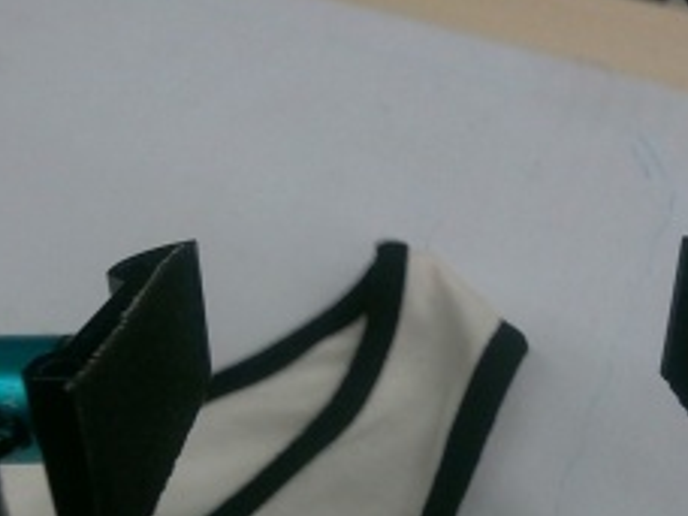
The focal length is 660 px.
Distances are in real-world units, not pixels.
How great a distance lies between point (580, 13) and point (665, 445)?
0.611ft

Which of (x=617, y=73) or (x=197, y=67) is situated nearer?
(x=617, y=73)

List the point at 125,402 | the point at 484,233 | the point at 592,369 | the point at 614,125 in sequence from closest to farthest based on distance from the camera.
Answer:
1. the point at 125,402
2. the point at 592,369
3. the point at 484,233
4. the point at 614,125

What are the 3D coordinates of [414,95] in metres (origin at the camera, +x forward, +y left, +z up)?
(0.246, -0.027, 0.060)

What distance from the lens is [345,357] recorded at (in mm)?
182

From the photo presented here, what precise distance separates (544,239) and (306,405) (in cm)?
8.8

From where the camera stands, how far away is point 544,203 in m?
0.208

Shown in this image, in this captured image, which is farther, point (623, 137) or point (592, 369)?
point (623, 137)

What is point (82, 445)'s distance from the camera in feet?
0.233

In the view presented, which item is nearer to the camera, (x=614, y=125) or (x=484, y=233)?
(x=484, y=233)

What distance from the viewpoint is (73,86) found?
10.68 inches

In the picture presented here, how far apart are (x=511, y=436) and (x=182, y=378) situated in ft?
0.316

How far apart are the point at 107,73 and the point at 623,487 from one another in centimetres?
24.1

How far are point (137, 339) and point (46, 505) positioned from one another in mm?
108

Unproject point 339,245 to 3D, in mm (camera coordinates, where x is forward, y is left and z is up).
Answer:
(207, 1, 4)

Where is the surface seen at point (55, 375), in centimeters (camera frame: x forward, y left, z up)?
(7.2, 3.1, -1.3)

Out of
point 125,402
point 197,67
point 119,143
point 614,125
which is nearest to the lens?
point 125,402

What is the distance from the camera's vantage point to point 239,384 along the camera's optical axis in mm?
181

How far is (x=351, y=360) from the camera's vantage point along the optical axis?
18.2 cm

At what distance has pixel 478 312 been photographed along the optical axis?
0.187m

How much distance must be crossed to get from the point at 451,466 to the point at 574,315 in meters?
0.057

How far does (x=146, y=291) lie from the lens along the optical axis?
0.296 ft

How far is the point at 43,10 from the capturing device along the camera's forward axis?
1.012 ft
